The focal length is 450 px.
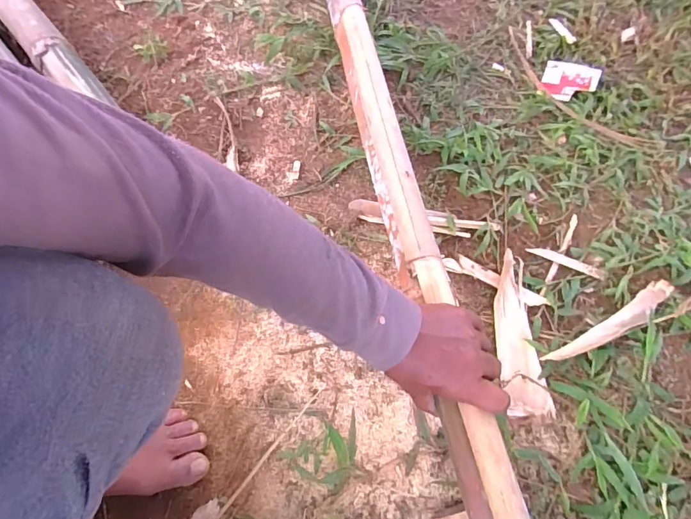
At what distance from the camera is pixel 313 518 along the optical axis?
51.5 cm

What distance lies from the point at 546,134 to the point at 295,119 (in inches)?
16.79

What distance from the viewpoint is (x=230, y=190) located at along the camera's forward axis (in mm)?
289

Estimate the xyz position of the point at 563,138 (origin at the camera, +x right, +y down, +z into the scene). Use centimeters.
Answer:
(36.5, -20.3, 74.9)

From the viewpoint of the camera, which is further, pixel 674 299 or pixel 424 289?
pixel 674 299

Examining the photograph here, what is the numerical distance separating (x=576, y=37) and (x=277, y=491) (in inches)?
36.54

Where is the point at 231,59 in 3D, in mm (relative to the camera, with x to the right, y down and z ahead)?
(-205, -359, 804)

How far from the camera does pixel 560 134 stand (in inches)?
29.53

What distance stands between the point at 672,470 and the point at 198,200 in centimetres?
63.3

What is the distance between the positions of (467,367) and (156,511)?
0.392m

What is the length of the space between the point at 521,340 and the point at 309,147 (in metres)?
0.439

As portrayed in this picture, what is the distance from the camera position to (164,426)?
53.1 cm

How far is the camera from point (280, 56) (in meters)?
0.791

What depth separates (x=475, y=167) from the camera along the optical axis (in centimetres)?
71.2

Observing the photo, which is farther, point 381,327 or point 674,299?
point 674,299

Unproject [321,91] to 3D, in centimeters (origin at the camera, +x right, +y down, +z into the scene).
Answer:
(-4.2, -29.0, 77.3)

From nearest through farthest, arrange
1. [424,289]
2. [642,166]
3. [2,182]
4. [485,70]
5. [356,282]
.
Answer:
[2,182] → [356,282] → [424,289] → [642,166] → [485,70]

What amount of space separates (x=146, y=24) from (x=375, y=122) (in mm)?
545

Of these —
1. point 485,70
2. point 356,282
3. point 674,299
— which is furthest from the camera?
point 485,70

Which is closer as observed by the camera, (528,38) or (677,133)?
(677,133)

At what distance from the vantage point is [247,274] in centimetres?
32.6

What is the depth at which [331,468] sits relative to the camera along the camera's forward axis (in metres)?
0.537

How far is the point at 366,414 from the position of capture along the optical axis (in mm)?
567
